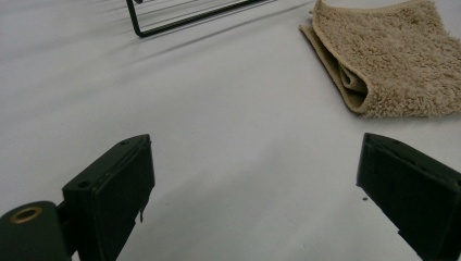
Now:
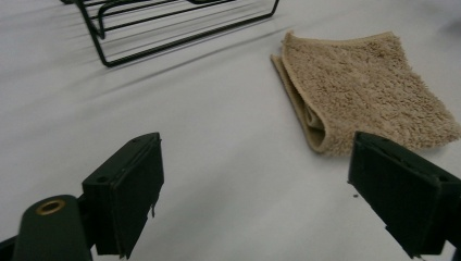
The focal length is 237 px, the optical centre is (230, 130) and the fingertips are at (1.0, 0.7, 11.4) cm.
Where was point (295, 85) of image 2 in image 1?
[329, 50]
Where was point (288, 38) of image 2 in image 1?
[319, 5]
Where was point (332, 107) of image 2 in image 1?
[370, 68]
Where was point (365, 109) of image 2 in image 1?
[405, 70]
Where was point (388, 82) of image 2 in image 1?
[425, 46]
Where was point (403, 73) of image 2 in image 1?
[440, 38]
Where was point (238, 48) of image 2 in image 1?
[266, 20]
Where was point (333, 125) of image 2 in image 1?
[375, 82]
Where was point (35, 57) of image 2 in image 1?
[71, 29]
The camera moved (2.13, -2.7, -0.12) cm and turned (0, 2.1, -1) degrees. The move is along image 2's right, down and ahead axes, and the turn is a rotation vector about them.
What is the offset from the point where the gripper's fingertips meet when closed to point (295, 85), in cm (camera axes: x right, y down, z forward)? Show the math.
Same point in image 1: (329, 50)
Lens distortion: small
With the camera's turn undone = (329, 50) rotated by (0, -2.1, 1) degrees = (320, 53)
Parallax in y = 53 − 85 = -32 px
Pixels from centre = 53 − 130 = -77 px
Depth = (focal length × move down − pixels from centre × move ahead) / parallax = (237 × (-2.7) − (-77) × (-0.12)) / (-32) = (-639.9 − 9.24) / (-32) = -649.14 / (-32) = 20.3 cm
Right of the camera = (x − centre x) × depth / focal length = (295 − 230) × 20.3 / 237 = 5.6 cm
Down from the camera = (y − centre y) × depth / focal length = (85 − 130) × 20.3 / 237 = -3.9 cm
From the fingertips = (right, down, depth) − fingertips = (5.6, -3.9, 20.3) − (1.0, 0.7, 11.4) = (4.6, -4.6, 8.9) cm
Between the fingers? no
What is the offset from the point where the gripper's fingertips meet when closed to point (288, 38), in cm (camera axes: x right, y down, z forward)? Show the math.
Same point in image 1: (319, 5)
Lens distortion: small
With the camera's turn undone = (319, 5) rotated by (0, -2.1, 1) degrees = (311, 8)
Parallax in y = 8 − 38 = -30 px
Pixels from centre = 8 − 130 = -122 px
Depth = (focal length × move down − pixels from centre × move ahead) / parallax = (237 × (-2.7) − (-122) × (-0.12)) / (-30) = (-639.9 − 14.64) / (-30) = -654.54 / (-30) = 21.8 cm
Right of the camera = (x − centre x) × depth / focal length = (288 − 230) × 21.8 / 237 = 5.3 cm
Down from the camera = (y − centre y) × depth / focal length = (38 − 130) × 21.8 / 237 = -8.5 cm
From the fingertips = (right, down, depth) − fingertips = (5.3, -8.5, 21.8) − (1.0, 0.7, 11.4) = (4.3, -9.2, 10.4) cm
Between the fingers? no
